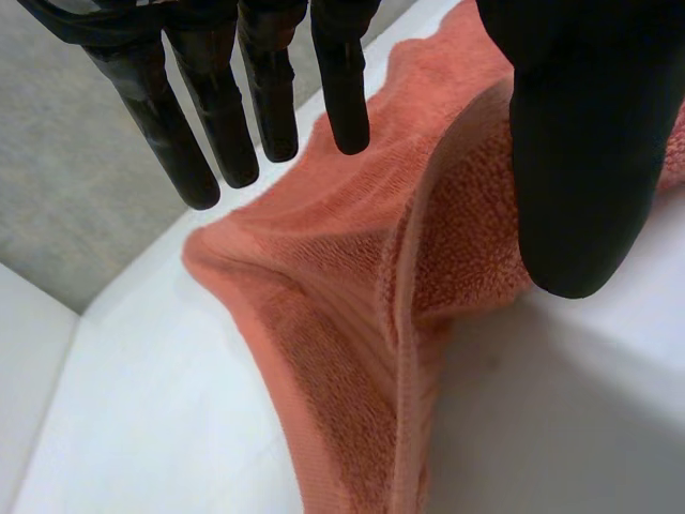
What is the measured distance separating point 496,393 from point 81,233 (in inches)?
25.37

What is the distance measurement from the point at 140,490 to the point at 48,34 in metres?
0.57

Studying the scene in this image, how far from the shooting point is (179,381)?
0.29 m

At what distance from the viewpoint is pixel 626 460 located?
11.3 centimetres

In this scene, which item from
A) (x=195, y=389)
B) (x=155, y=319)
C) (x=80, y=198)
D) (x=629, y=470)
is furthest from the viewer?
(x=80, y=198)

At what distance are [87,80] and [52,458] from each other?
0.47m

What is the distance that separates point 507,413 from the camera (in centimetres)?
14.0

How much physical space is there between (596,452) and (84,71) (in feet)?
2.23

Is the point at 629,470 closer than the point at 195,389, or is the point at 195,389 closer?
the point at 629,470

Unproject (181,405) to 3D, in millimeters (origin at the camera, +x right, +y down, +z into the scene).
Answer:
(-103, 92, 266)

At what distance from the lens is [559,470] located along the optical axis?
0.396 feet

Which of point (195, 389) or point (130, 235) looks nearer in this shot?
point (195, 389)

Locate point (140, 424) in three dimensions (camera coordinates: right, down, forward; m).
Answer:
(-0.138, 0.111, 0.283)

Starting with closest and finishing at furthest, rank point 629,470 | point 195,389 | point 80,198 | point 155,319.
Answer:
1. point 629,470
2. point 195,389
3. point 155,319
4. point 80,198

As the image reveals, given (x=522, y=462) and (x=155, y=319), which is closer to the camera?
(x=522, y=462)

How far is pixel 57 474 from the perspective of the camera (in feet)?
1.01

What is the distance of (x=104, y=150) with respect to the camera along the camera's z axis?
1.942 feet

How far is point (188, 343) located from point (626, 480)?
0.29 meters

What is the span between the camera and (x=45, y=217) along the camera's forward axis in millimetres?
589

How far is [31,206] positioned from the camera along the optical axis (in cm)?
57.8

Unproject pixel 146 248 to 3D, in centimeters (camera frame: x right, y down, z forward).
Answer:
(-30.7, -1.8, 65.1)

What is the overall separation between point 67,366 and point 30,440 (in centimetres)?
11.9

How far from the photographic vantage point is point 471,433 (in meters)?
0.14
